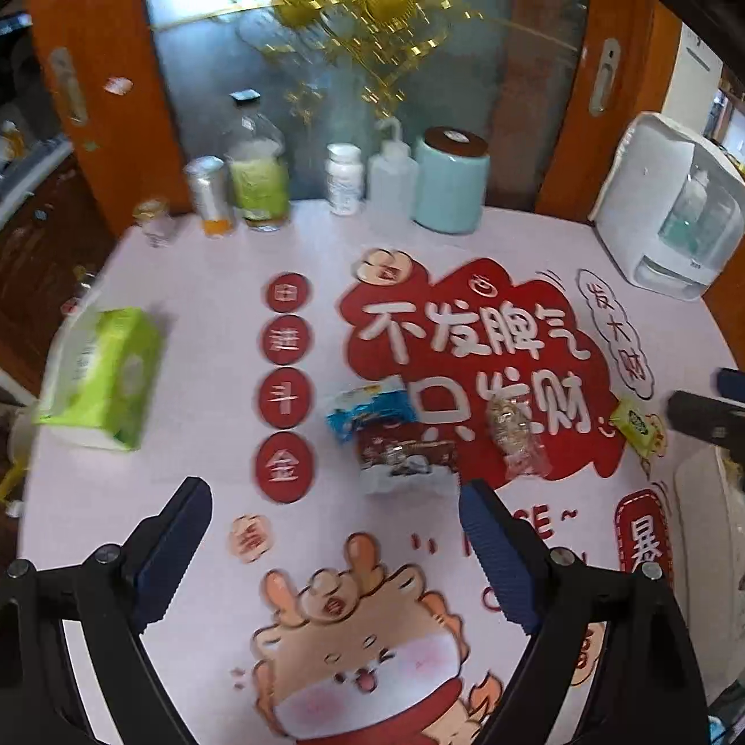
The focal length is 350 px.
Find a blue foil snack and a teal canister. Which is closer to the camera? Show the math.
Blue foil snack: at (385, 399), depth ≈ 29.7 cm
Teal canister: at (453, 159), depth ≈ 33.6 cm
Compare the depths: 29.7 < 33.6
Closer to the camera: blue foil snack
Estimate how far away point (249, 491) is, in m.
0.279
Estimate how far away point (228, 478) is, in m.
0.284
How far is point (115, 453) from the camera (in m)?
0.295
